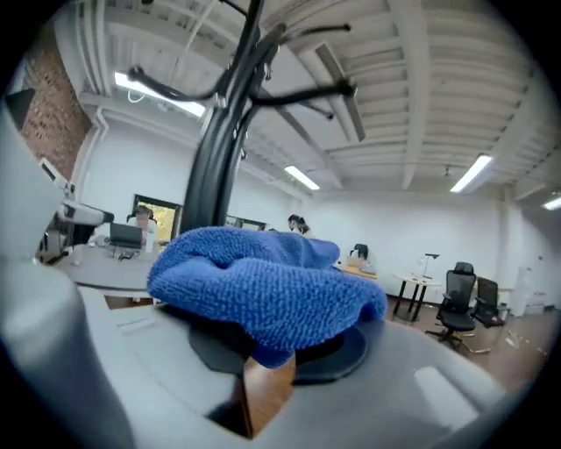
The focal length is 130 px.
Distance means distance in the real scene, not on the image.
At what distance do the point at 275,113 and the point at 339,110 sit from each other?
805 millimetres

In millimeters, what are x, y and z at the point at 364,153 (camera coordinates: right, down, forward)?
(1665, -1335, 2227)

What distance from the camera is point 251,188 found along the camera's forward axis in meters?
3.523

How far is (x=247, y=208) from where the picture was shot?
3.527 m

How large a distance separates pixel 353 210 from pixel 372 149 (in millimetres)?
1628

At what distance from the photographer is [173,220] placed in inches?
96.77

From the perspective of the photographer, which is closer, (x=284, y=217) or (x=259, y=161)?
(x=259, y=161)

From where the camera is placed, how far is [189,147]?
2.256m

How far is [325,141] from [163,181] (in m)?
3.001

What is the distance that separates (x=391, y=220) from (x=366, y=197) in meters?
0.836

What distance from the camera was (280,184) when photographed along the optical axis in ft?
11.221

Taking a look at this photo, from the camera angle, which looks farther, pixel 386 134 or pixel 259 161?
pixel 259 161

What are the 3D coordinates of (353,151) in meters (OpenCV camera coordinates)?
(1.438, -1.372, 2.250)

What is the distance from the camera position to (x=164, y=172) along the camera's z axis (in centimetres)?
199.1

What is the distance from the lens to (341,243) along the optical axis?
3.296m

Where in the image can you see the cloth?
(263, 281)

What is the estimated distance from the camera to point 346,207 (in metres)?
3.372

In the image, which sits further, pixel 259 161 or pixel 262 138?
pixel 259 161
